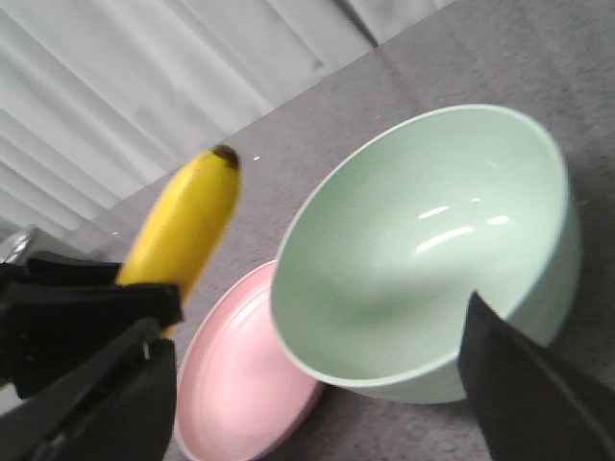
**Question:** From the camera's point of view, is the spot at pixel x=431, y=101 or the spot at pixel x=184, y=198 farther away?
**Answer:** The spot at pixel x=431, y=101

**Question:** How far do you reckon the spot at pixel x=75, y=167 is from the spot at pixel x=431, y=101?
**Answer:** 91.7 cm

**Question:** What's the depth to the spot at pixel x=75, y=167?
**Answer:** 113.6 cm

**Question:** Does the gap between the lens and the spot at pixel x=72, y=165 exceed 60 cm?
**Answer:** Yes

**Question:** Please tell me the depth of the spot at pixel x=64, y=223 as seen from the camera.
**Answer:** 135.3 cm

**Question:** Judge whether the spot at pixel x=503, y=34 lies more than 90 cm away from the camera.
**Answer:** No

